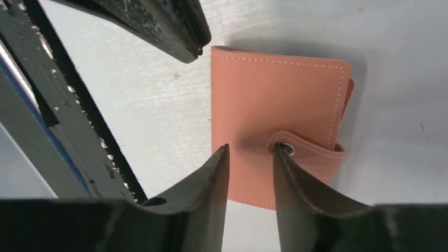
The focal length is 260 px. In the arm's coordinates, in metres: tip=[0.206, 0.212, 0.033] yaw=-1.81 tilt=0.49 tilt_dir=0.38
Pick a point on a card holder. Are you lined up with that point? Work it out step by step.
Card holder: pixel (280, 93)
Going straight down, the gripper lands at: (253, 146)
Error right in the picture: about 0.014 m
Error up in the picture: about 0.035 m
Picture right, in the arm's axes = (cos(yaw), sin(yaw)) = (cos(-1.81), sin(-1.81)) = (-0.237, -0.972)
Picture up, in the arm's axes = (-sin(yaw), cos(yaw)) = (0.972, -0.237)
Move = error right * picture right + error up * picture up = 0.014 * (-0.237, -0.972) + 0.035 * (0.972, -0.237) = (0.031, -0.022) m
Target = tip + move = (0.206, 0.212) + (0.031, -0.022) = (0.237, 0.190) m
Length of the move = sqrt(0.031^2 + (-0.022)^2) = 0.038 m
Lined up (within 0.02 m)? 0.038 >= 0.02, so no
